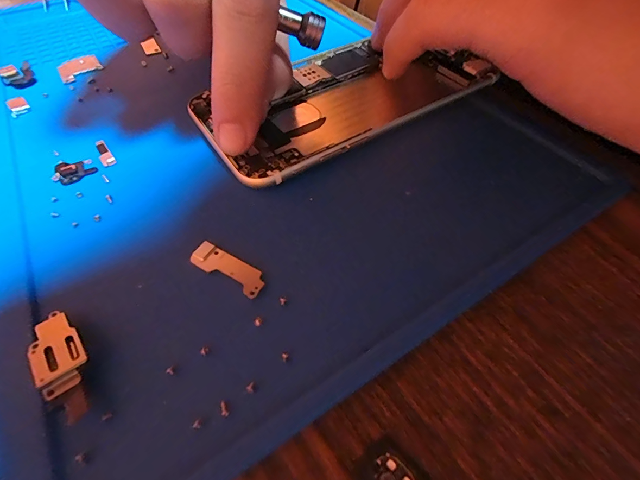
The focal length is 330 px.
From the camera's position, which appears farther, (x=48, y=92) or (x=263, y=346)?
(x=48, y=92)

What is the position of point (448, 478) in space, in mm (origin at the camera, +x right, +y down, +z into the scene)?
(27, 51, 71)

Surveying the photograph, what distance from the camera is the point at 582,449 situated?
74 millimetres

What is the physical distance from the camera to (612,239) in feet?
0.355

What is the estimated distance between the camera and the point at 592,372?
3.31 inches

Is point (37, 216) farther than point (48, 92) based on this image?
No

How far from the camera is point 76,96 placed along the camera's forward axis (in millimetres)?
159

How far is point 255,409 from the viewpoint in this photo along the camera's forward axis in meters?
0.077

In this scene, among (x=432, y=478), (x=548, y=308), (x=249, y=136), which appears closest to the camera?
(x=432, y=478)

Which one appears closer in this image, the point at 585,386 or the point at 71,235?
the point at 585,386

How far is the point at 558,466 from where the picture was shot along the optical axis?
72 mm

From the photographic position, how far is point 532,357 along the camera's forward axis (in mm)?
86

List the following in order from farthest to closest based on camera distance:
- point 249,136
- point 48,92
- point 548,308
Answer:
point 48,92, point 249,136, point 548,308

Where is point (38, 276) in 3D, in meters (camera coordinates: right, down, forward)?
(-0.084, 0.011, 0.099)

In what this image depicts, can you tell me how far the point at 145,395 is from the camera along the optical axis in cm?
7.9

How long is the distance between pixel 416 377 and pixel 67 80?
0.686ft

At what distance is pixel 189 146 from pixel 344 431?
0.389 feet

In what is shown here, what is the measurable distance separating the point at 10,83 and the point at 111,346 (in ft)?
0.543

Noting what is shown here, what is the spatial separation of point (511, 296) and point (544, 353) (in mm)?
17

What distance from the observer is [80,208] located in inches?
4.60

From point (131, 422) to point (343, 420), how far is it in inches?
1.92

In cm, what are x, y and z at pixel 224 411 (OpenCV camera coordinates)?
(-2.2, 3.9, 7.7)

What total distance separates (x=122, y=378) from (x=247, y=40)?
4.03 inches
